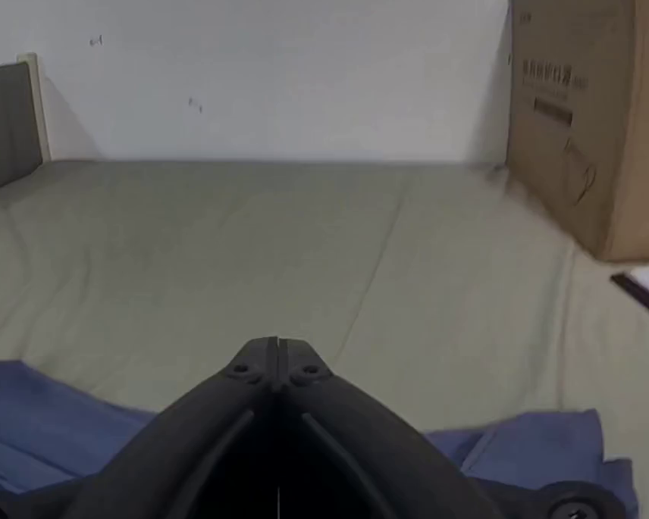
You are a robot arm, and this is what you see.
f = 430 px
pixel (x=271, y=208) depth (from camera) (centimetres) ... 89.3
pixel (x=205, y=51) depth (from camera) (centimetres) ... 110.1
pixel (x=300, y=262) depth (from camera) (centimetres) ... 68.7
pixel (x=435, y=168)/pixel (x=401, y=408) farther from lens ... pixel (x=435, y=168)
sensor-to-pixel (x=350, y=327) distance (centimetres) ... 54.5
